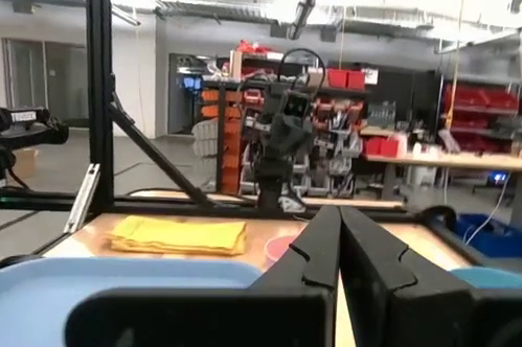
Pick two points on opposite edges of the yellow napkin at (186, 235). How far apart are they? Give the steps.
Actual size ≈ 23.2 cm
Opposite edges: (110, 233), (244, 238)
Size in the image = √((244 - 110)² + (238 - 233)²) = 134 px
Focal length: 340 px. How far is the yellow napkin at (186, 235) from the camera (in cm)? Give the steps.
Distance from the camera = focal length · actual size / size in the image = 340 · 23.2 / 134 = 58.9 cm
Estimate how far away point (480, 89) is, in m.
4.319
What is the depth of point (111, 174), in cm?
71.9
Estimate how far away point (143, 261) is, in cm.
50.2
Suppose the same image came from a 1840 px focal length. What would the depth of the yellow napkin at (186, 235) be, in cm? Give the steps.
Distance from the camera = focal length · actual size / size in the image = 1840 · 23.2 / 134 = 318.6 cm
